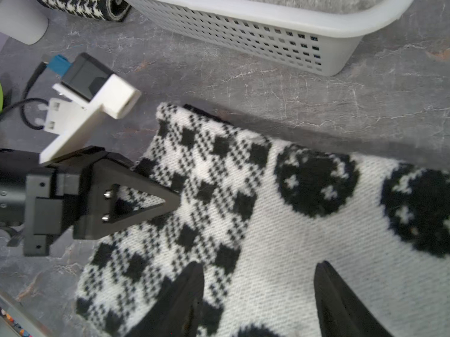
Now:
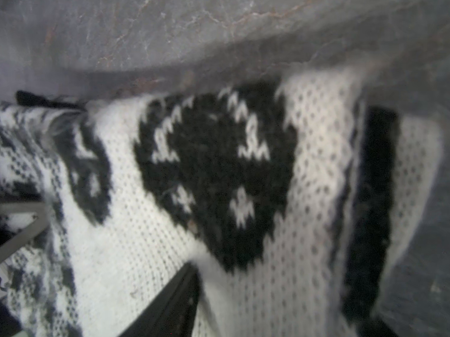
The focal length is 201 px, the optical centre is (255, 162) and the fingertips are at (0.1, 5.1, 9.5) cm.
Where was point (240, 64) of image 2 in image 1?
[286, 118]
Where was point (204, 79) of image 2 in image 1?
[265, 120]
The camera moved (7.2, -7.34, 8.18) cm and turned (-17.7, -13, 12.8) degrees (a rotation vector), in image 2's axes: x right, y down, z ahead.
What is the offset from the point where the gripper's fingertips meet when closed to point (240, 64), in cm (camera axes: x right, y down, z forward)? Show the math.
Same point in image 1: (286, 118)
Lens distortion: small
With the camera's turn undone = (286, 118) rotated by (17.7, 13, -12.8) degrees = (322, 27)
Disparity in x = 322 - 240 = 82 px
Pixels from centre = 322 - 255 = 67 px
Depth = (focal length * move right - pixels from centre * move ahead) / disparity = (201 * 7.2 - 67 * 8.18) / 82 = (1447.2 - 548.06) / 82 = 899.14 / 82 = 11.0 cm
Right of the camera: about -0.8 cm
Down from the camera: about -5.0 cm
From the fingertips = (right, down, depth) - fingertips = (-0.8, -5.0, 11.0) - (0.1, 5.1, 9.5) = (-0.9, -10.1, 1.5) cm
Would closing now pinch that exact spot? no
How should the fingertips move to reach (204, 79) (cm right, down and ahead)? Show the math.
Same point in image 1: (265, 120)
Lens distortion: small
With the camera's turn undone = (265, 120) rotated by (17.7, 13, -12.8) degrees = (297, 39)
Disparity in x = 297 - 204 = 93 px
Pixels from centre = 297 - 255 = 42 px
Depth = (focal length * move right - pixels from centre * move ahead) / disparity = (201 * 7.2 - 42 * 8.18) / 93 = (1447.2 - 343.56) / 93 = 1103.64 / 93 = 11.9 cm
Right of the camera: about -3.0 cm
Down from the camera: about -4.6 cm
From the fingertips = (right, down, depth) - fingertips = (-3.0, -4.6, 11.9) - (0.1, 5.1, 9.5) = (-3.1, -9.7, 2.4) cm
Would closing now pinch that exact spot? no
